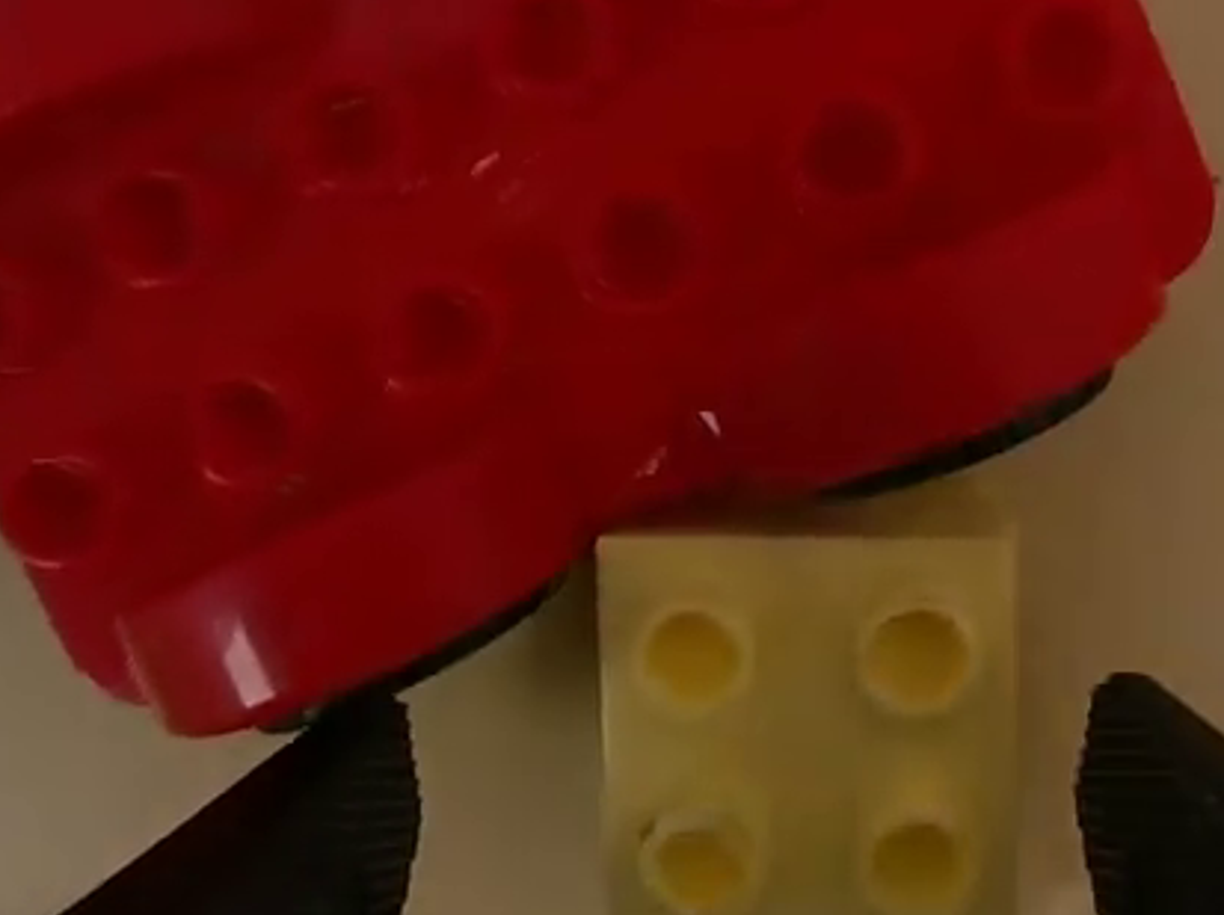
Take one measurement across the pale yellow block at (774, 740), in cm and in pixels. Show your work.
True size ≈ 3.1 cm
Edges: (605, 743), (1014, 736)
Size in pixels = √((1014 − 605)² + (743 − 736)²) = 409 px
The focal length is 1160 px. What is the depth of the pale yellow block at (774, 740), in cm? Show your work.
Depth = focal length × true size ÷ size in pixels = 1160 × 3.1 ÷ 409 = 8.8 cm
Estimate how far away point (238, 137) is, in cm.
8.5
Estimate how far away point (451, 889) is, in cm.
11.4
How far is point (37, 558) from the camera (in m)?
0.087
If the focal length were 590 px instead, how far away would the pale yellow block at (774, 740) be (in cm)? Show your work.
Depth = focal length × true size ÷ size in pixels = 590 × 3.1 ÷ 409 = 4.5 cm
